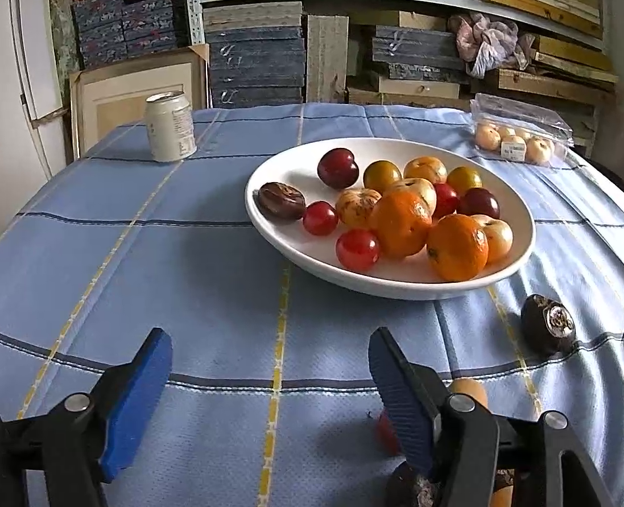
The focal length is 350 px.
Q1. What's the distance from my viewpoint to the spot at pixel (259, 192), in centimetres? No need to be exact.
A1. The camera is 29 cm from the spot at pixel (259, 192).

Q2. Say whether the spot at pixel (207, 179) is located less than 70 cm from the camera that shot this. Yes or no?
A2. yes

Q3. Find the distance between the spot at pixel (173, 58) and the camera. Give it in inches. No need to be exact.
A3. It's about 45 in away.

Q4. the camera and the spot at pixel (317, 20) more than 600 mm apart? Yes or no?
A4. yes

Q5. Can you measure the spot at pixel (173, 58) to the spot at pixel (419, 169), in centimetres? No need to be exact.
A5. About 124 cm apart.

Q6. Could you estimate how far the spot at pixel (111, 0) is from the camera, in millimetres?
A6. 1044 mm or so.

